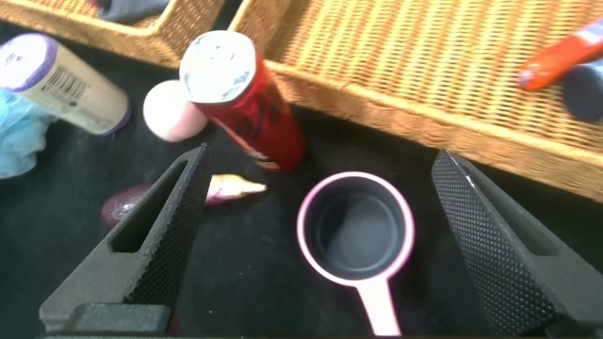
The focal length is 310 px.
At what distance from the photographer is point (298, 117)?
0.331 meters

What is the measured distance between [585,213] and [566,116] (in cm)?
8.6

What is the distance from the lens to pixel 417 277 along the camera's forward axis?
0.874ft

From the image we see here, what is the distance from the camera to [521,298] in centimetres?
7.5

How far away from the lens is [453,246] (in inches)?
10.47

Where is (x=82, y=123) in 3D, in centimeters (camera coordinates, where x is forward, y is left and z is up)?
(34.9, 25.0, 5.6)

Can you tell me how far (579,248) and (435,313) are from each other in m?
0.127

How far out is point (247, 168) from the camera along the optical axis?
0.329m

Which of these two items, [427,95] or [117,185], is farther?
[117,185]

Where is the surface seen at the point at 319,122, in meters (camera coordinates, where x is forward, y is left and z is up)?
(0.324, -0.021, 0.052)

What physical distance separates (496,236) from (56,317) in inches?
4.29

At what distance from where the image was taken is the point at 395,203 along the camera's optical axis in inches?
9.61

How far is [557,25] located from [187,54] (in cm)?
33.9

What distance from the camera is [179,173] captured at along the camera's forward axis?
0.107 metres

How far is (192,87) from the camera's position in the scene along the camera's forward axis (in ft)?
0.619

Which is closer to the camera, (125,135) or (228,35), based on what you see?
(228,35)

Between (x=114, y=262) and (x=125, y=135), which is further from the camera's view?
(x=125, y=135)

